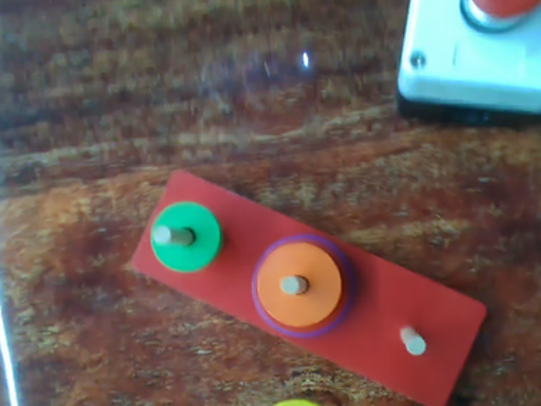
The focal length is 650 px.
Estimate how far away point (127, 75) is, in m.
0.357
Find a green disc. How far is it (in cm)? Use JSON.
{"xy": [184, 215], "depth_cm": 30.9}
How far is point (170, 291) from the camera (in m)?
0.347
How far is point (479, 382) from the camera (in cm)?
32.9
